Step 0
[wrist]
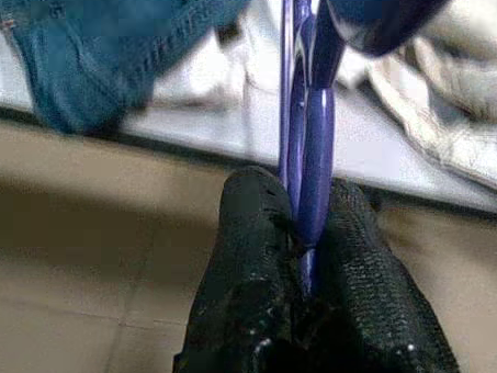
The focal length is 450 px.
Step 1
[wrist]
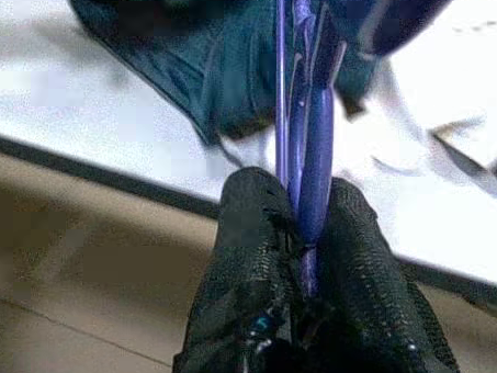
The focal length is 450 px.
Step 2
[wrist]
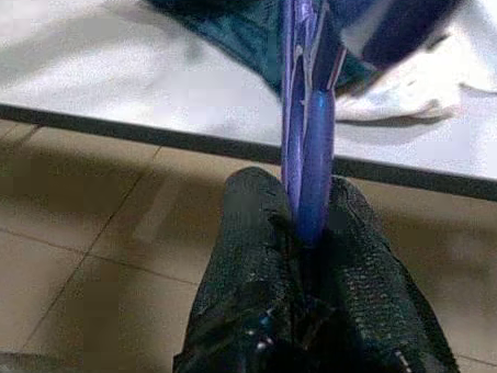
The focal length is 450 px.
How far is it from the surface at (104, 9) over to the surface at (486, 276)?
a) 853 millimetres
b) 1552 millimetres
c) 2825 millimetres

a) 853 millimetres

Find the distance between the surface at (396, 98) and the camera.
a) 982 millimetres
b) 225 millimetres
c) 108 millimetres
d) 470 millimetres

b) 225 millimetres

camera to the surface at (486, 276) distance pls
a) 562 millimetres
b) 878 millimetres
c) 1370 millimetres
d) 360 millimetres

b) 878 millimetres

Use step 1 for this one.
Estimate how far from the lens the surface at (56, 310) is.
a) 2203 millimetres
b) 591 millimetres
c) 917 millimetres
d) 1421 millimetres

c) 917 millimetres

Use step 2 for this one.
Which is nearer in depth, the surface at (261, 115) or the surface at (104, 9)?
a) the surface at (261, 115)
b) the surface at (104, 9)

a) the surface at (261, 115)

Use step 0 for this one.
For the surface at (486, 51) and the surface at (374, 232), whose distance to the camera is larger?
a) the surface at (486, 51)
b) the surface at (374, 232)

a) the surface at (486, 51)

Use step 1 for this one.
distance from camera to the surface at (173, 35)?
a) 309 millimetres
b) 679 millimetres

a) 309 millimetres

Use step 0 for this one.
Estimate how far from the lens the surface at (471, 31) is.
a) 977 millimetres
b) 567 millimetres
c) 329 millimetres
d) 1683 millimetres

c) 329 millimetres

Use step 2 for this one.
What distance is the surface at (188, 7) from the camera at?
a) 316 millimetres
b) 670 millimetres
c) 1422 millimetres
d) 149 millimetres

a) 316 millimetres

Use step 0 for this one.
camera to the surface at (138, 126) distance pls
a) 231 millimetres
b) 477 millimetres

a) 231 millimetres

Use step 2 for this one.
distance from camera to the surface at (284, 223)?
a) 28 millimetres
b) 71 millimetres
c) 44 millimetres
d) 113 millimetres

b) 71 millimetres

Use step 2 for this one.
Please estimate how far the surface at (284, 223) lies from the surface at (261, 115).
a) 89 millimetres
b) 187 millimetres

b) 187 millimetres

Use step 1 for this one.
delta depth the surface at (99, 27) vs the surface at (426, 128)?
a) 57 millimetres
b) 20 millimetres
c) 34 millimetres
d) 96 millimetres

a) 57 millimetres

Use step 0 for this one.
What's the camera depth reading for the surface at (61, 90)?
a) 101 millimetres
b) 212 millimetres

b) 212 millimetres

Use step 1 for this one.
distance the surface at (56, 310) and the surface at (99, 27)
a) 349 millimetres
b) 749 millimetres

b) 749 millimetres

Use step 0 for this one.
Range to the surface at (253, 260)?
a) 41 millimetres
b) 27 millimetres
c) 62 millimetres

c) 62 millimetres

